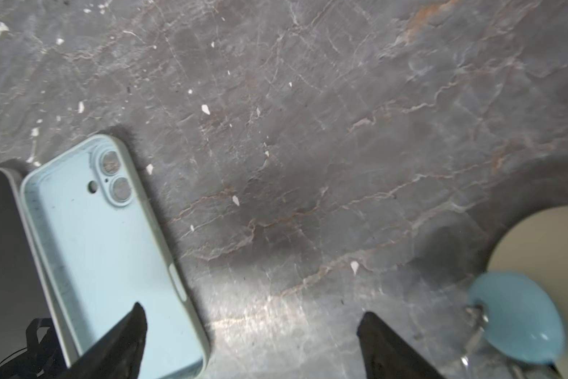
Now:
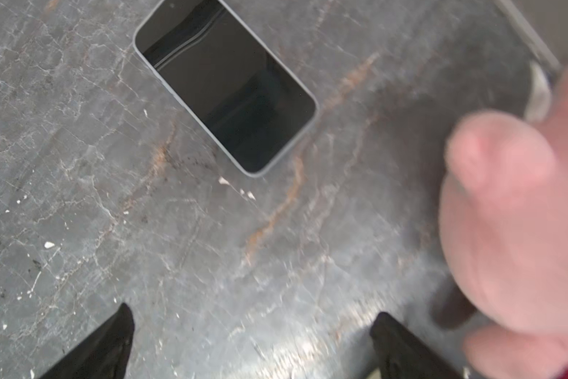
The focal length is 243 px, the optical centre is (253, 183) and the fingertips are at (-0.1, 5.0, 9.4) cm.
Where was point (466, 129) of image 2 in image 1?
out of view
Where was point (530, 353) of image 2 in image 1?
out of view
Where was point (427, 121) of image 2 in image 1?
out of view
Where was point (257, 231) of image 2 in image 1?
[430, 5]
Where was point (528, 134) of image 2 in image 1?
out of view
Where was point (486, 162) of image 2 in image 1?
out of view
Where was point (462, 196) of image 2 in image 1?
out of view
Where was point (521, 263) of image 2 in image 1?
out of view
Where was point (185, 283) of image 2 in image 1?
[312, 46]
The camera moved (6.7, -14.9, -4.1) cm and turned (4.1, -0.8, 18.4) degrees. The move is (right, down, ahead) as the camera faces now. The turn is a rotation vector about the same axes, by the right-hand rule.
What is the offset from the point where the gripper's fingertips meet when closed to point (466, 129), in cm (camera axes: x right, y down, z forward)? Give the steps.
Match in image 1: out of view, so can't triangulate
Estimated depth ~ 11.4 cm
Right of the camera = (x - centre x) * depth / focal length = (466 - 253) * 11.4 / 243 = 10.0 cm
Down from the camera = (y - centre y) * depth / focal length = (129 - 183) * 11.4 / 243 = -2.5 cm
From the fingertips = (right, down, depth) - fingertips = (10.0, -2.5, 11.4) - (-0.1, 5.0, 9.4) = (10.1, -7.5, 2.0) cm
Is that point where the fingertips would close? no
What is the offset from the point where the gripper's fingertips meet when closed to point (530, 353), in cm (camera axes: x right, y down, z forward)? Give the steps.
Match in image 1: out of view, so can't triangulate
Estimated depth ~ 12.6 cm
Right of the camera ~ 14.4 cm
Down from the camera ~ 8.2 cm
From the fingertips = (right, down, depth) - fingertips = (14.4, 8.2, 12.6) - (-0.1, 5.0, 9.4) = (14.5, 3.2, 3.2) cm
Is that point where the fingertips would close? no
